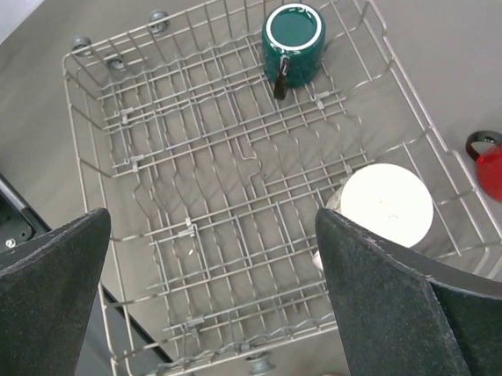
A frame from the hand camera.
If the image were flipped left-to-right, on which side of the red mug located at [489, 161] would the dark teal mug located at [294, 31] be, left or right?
right
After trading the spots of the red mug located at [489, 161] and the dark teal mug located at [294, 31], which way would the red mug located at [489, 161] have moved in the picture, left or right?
left
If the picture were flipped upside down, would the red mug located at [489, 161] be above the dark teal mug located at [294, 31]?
yes
